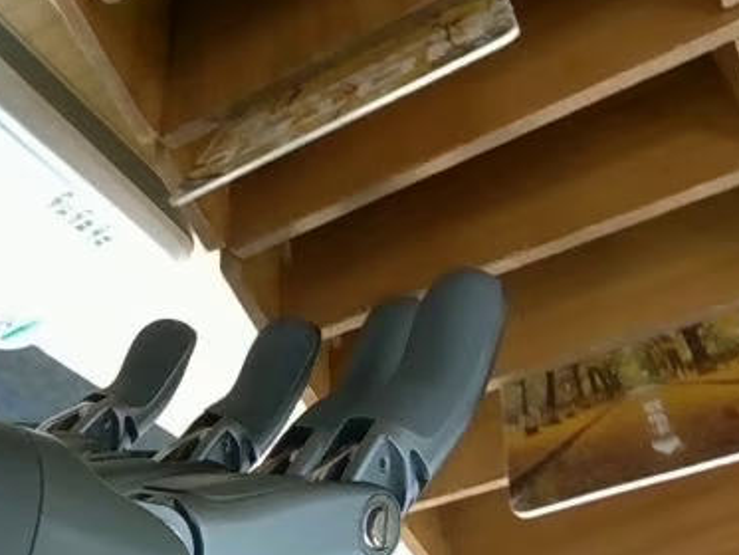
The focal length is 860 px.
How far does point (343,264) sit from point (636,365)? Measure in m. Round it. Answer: 0.06 meters
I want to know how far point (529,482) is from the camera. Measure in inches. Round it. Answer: 6 inches
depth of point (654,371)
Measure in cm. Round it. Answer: 16 centimeters
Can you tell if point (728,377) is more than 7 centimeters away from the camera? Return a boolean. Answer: true
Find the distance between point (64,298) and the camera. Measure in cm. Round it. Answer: 26 centimeters
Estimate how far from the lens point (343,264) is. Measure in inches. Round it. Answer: 7 inches
